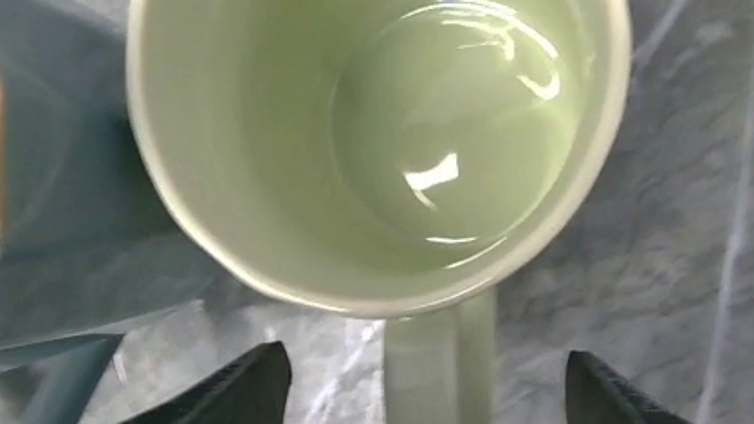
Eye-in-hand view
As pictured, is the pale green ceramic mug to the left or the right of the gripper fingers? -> left
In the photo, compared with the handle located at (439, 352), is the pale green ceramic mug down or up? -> up
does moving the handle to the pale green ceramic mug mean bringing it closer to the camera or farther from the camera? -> farther
